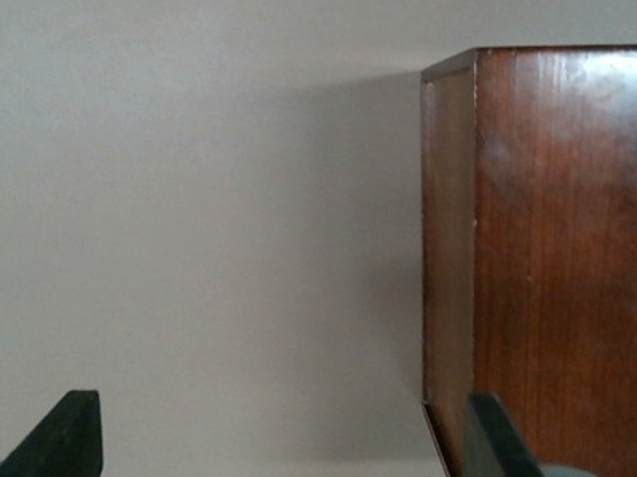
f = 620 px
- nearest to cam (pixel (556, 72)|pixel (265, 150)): pixel (556, 72)
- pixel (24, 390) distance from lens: 0.656 m
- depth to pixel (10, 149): 0.607 m
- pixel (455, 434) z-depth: 0.501 m
